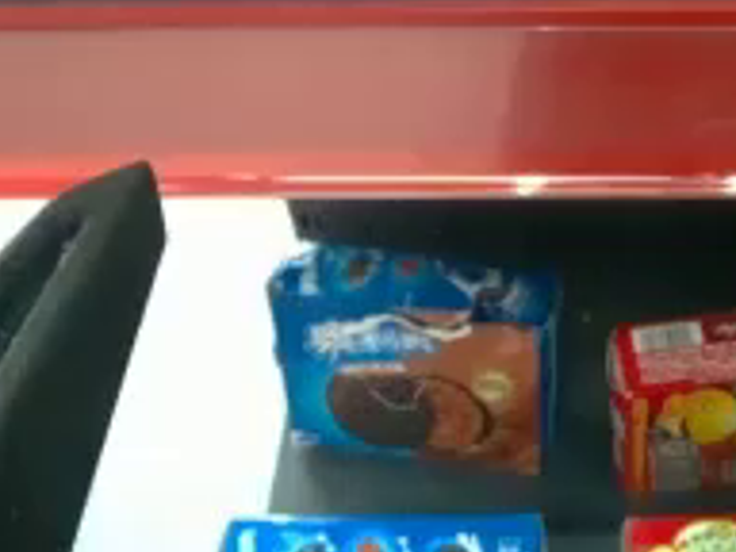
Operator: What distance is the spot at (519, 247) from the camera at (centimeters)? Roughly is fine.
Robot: The camera is 65 centimeters from the spot at (519, 247).
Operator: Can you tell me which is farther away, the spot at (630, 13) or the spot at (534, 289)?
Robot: That would be the spot at (534, 289).
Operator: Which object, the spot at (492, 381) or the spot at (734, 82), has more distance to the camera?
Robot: The spot at (492, 381), I'd say.
